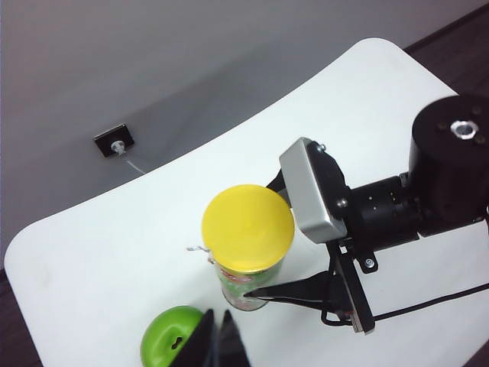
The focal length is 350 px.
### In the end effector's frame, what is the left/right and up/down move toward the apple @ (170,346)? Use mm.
To center the apple @ (170,346) on the tool axis, the gripper moves 74 mm left and 233 mm down.

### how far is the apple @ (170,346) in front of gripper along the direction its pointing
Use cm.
Looks like 16.2 cm.

